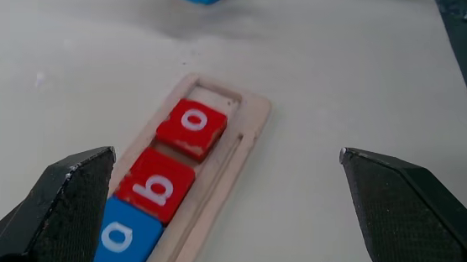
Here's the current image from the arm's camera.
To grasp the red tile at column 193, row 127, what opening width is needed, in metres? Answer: 0.030 m
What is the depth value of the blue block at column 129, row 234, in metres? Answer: 0.149 m
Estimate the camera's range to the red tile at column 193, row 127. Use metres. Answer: 0.187 m
